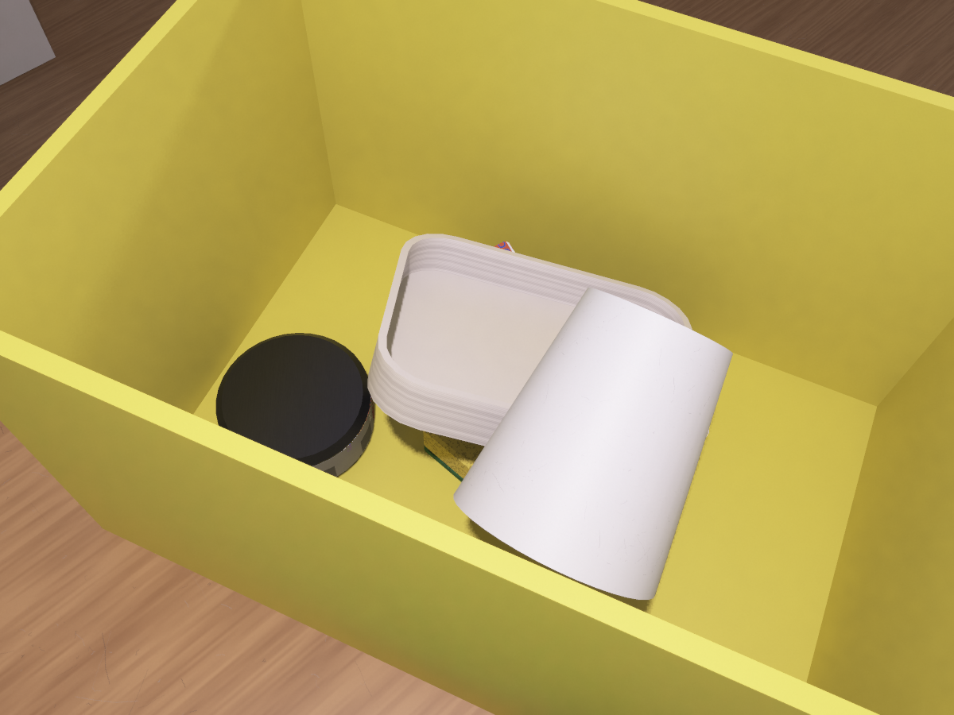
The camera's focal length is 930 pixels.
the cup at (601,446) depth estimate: 0.339 m
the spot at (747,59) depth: 0.396 m
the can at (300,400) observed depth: 0.507 m
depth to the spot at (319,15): 0.484 m
